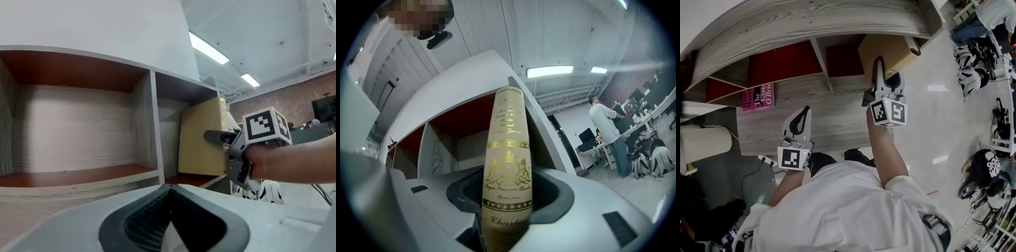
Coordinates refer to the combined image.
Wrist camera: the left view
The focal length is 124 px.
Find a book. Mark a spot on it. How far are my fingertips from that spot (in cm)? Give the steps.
Where the fingertips would meet: at (178, 182), depth ≈ 11.0 cm
Book: at (202, 137), depth ≈ 36.7 cm
Forward = object depth - fingertip depth = 36.7 - 11.0 = 25.7 cm
Right of the fingertips ≈ 8.9 cm
Down from the fingertips ≈ -1.5 cm
Total distance = √(forward² + right² + down²) = √(25.7² + 8.9² + (-1.5)²) = 27.2 cm
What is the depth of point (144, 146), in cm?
26.6
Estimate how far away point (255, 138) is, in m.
0.20
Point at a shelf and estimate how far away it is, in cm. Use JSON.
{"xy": [63, 180], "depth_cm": 15.3}
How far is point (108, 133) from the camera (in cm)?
30.0
